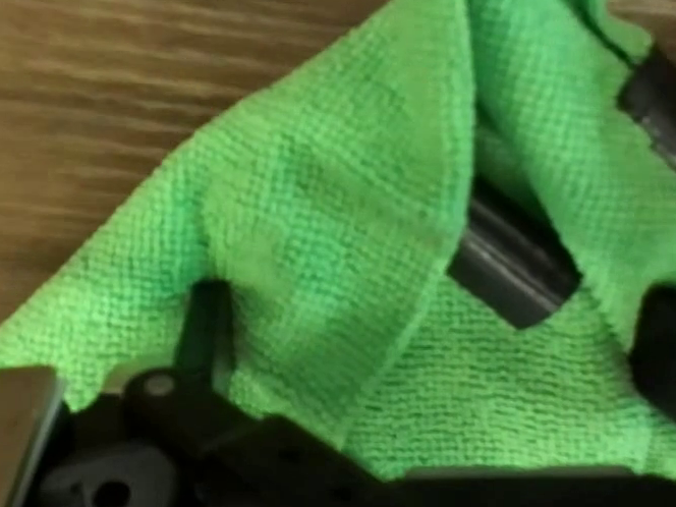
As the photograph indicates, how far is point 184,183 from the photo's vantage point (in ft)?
0.468

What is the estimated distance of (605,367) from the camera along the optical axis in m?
0.156

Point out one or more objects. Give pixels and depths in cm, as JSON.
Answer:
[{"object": "dark rod", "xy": [515, 263], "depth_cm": 14.6}]

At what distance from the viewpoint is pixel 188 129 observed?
0.157m

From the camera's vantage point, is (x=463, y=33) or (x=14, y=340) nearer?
(x=463, y=33)

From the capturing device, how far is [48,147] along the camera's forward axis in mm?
161

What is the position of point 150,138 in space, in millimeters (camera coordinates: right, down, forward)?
(-40, -25, 158)

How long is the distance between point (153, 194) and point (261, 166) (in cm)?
2.2

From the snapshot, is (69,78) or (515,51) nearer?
(515,51)

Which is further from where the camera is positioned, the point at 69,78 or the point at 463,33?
the point at 69,78

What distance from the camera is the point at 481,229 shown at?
0.144m

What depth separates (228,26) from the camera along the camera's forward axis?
151mm

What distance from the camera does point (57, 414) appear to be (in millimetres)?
105

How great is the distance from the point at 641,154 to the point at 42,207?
124mm

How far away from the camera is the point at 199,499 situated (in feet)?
0.322

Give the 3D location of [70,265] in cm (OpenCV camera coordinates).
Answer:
(-5.4, 0.2, 14.8)

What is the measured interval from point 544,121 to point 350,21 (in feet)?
0.143

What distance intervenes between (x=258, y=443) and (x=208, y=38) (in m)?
0.092
